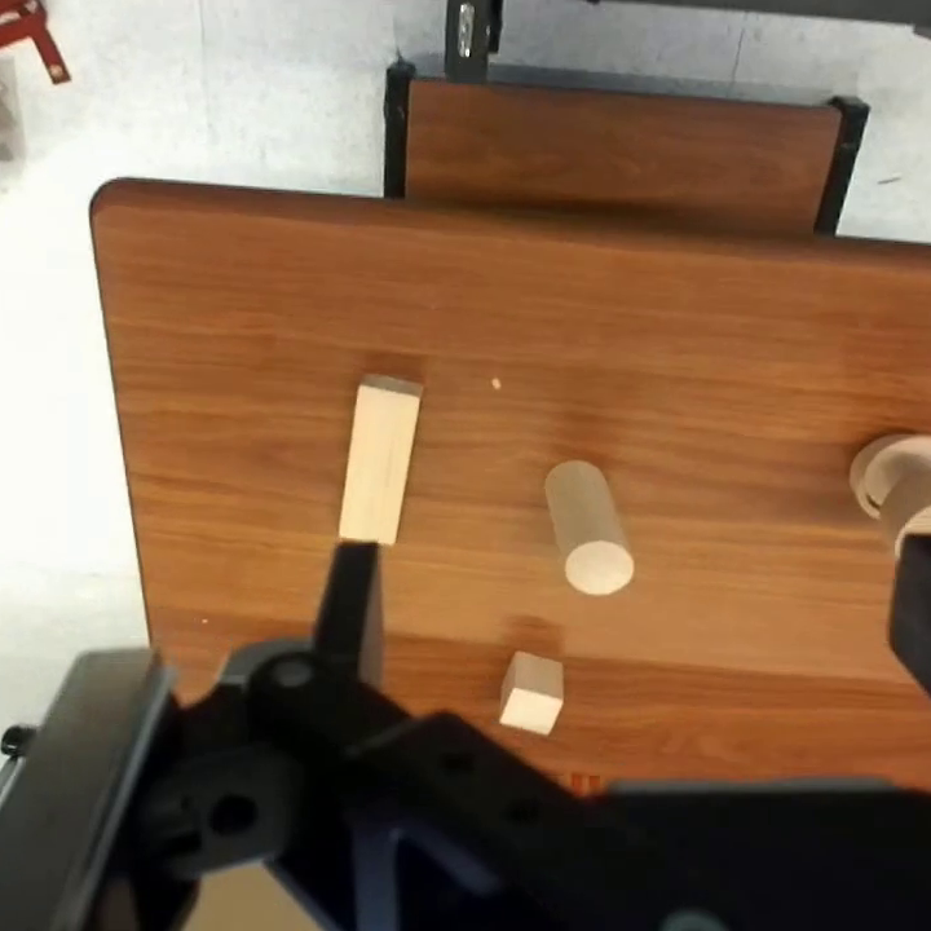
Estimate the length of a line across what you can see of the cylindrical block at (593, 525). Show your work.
True span ≈ 3.0 cm
Endpoints: (556, 538), (619, 517)
Span in the image = sqrt((619 - 556)^2 + (538 - 517)^2) = 66 px
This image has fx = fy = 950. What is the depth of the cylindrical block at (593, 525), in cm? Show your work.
Distance from the camera = focal length * true span / span in the image = 950 * 3.0 / 66 = 43.2 cm
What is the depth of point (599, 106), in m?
1.056
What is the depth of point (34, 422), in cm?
138.1
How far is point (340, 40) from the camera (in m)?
1.093
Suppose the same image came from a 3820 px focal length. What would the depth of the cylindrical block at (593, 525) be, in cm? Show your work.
Distance from the camera = focal length * true span / span in the image = 3820 * 3.0 / 66 = 173.6 cm
